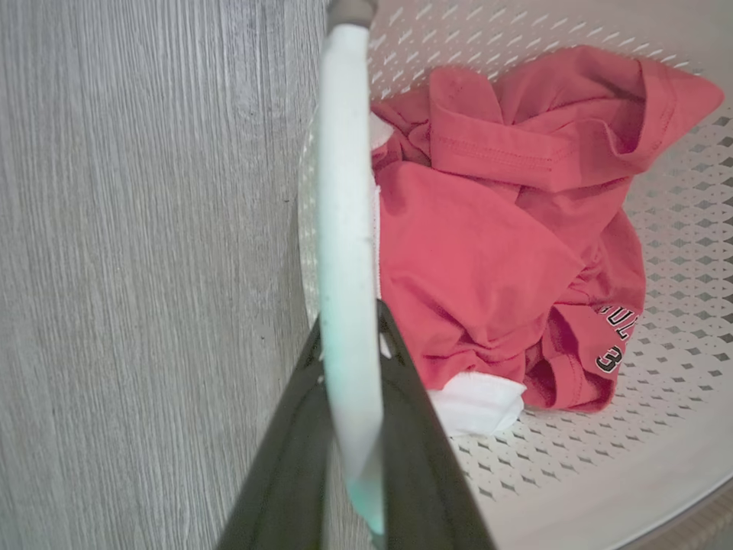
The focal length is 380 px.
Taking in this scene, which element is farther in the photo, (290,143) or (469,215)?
(290,143)

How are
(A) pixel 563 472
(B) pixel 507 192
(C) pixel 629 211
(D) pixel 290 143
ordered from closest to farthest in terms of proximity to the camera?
(A) pixel 563 472 → (B) pixel 507 192 → (D) pixel 290 143 → (C) pixel 629 211

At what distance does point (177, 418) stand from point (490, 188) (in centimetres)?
23.9

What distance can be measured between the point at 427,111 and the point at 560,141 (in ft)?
0.261

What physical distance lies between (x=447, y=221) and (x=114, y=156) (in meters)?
0.196

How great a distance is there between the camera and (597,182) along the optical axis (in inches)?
8.40

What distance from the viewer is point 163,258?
0.225 metres

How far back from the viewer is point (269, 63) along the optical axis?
9.24 inches

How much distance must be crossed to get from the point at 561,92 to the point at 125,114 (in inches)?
10.01

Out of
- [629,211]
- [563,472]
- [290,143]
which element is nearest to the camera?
[563,472]

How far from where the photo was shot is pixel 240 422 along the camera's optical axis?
0.813ft

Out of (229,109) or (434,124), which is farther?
(229,109)

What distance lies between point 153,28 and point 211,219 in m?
0.118

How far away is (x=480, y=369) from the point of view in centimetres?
21.9

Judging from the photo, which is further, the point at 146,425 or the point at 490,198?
the point at 146,425

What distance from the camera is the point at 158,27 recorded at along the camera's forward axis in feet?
0.696

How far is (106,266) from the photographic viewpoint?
21.4cm

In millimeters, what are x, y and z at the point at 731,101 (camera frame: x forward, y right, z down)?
(210, 220, -104)

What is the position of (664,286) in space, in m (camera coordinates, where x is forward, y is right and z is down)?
(0.272, 0.222, 0.009)

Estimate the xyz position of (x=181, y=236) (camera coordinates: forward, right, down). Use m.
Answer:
(0.227, -0.115, -0.024)

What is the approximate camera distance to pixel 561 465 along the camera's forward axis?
0.192 meters

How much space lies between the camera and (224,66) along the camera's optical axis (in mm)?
226

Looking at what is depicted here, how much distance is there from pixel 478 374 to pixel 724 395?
0.494 feet
